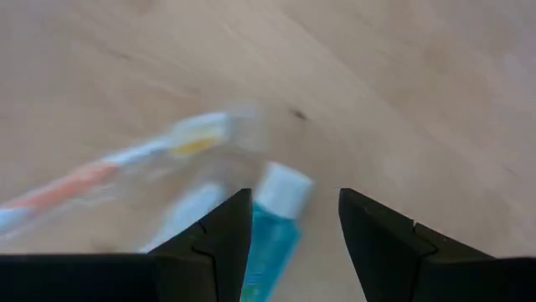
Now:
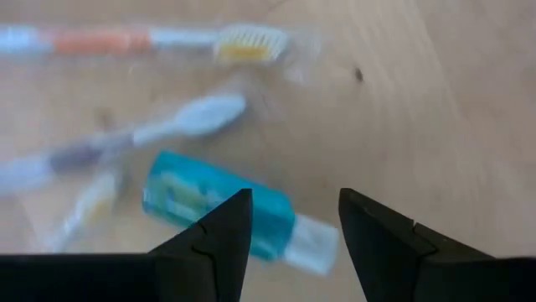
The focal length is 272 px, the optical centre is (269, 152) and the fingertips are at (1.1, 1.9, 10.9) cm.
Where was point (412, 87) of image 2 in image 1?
[349, 108]
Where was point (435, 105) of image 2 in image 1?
[373, 114]
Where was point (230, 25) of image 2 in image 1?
[175, 126]
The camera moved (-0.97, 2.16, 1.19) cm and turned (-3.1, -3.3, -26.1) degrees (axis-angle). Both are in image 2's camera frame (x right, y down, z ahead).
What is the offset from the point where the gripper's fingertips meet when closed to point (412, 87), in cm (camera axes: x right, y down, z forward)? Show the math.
Same point in image 1: (349, 108)
Lens distortion: small
With the camera's turn undone = (349, 108) rotated by (3.1, 3.3, 26.1) degrees = (381, 137)
Parallax in y = 137 - 87 = 50 px
Pixels from centre = 137 - 152 = -15 px
Depth = (focal length · move down - pixels from centre · move ahead) / parallax = (272 · 2.16 - (-15) · 1.19) / 50 = (587.52 - (-17.85)) / 50 = 605.37 / 50 = 12.1 cm
Right of the camera = (x - centre x) · depth / focal length = (412 - 269) · 12.1 / 272 = 6.4 cm
Down from the camera = (y - centre y) · depth / focal length = (87 - 152) · 12.1 / 272 = -2.9 cm
Offset = (right, down, depth) - fingertips = (6.4, -2.9, 12.1) - (1.1, 1.9, 10.9) = (5.3, -4.8, 1.2) cm
Between the fingers? no
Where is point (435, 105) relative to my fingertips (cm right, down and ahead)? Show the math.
Same point in image 1: (373, 114)
Lens distortion: small
With the camera's turn undone = (373, 114) rotated by (3.1, 3.3, 26.1) degrees = (401, 153)
Parallax in y = 153 - 105 = 48 px
Pixels from centre = 153 - 152 = 1 px
Depth = (focal length · move down - pixels from centre · move ahead) / parallax = (272 · 2.16 - 1 · 1.19) / 48 = (587.52 - 1.19) / 48 = 586.33 / 48 = 12.2 cm
Right of the camera = (x - centre x) · depth / focal length = (435 - 269) · 12.2 / 272 = 7.4 cm
Down from the camera = (y - centre y) · depth / focal length = (105 - 152) · 12.2 / 272 = -2.1 cm
Offset = (right, down, depth) - fingertips = (7.4, -2.1, 12.2) - (1.1, 1.9, 10.9) = (6.3, -4.0, 1.3) cm
Between the fingers? no
